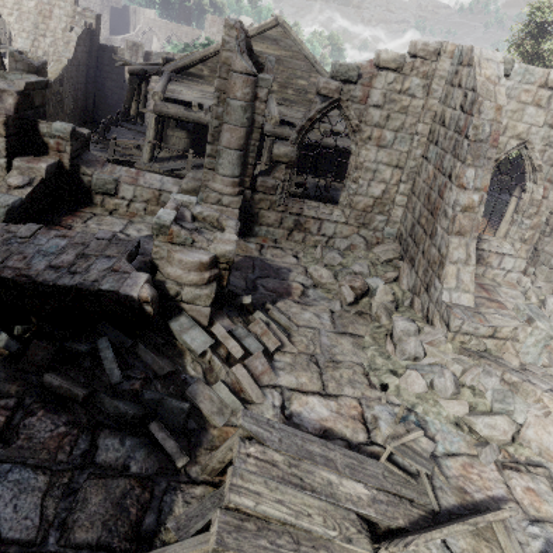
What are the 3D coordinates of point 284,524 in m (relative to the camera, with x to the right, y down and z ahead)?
(0.09, 2.45, 4.73)

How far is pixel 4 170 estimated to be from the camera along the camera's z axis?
1100 cm

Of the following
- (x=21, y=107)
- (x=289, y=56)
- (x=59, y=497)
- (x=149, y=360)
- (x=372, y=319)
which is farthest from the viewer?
(x=289, y=56)

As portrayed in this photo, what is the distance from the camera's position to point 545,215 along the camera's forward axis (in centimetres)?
1274

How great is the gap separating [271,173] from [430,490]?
29.2ft

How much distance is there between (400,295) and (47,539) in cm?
832

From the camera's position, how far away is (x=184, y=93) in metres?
17.3

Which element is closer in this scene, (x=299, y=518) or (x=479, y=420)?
(x=299, y=518)

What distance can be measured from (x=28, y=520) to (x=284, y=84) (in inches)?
708

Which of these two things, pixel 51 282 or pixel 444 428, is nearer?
pixel 51 282

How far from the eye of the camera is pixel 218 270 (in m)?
7.61

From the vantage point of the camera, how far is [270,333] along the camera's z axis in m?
8.17

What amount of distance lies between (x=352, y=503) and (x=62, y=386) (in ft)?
13.3

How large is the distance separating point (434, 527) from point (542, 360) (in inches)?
200

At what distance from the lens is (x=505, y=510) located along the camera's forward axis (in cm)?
549

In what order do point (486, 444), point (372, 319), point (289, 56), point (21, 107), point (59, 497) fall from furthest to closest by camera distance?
point (289, 56)
point (21, 107)
point (372, 319)
point (486, 444)
point (59, 497)

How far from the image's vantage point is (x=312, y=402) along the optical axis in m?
7.35

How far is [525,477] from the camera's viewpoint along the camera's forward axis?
6.81 m

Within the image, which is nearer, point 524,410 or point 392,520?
point 392,520

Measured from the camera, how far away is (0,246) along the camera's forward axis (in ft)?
24.5

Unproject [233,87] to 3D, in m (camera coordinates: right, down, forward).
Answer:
(-1.02, -4.63, 10.64)

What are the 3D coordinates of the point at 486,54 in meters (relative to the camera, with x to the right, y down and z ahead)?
(4.71, -5.00, 9.45)

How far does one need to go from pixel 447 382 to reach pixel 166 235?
537 cm
